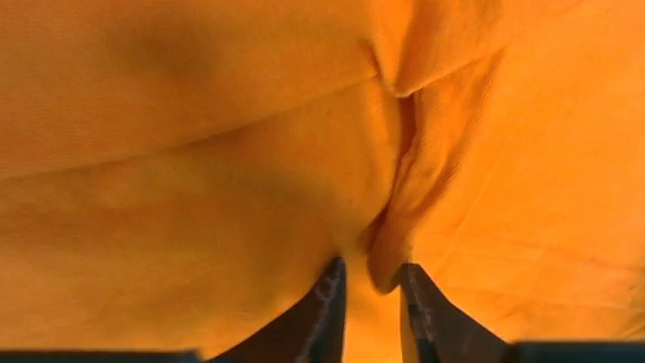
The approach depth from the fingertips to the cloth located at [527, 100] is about 34 mm.
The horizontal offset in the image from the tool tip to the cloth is 44 mm to the right.
